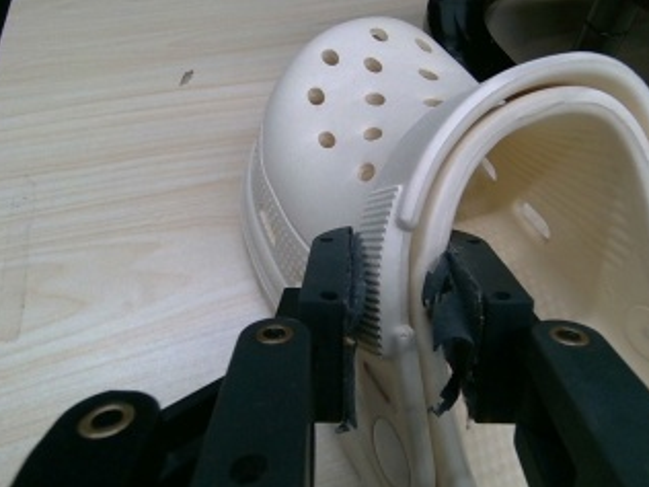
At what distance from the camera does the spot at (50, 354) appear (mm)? 176 millimeters
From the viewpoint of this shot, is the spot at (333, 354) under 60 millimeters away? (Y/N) N
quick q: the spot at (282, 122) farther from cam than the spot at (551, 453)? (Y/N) Y
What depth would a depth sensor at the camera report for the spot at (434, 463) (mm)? 87 millimeters
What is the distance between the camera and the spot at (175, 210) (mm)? 216 millimeters
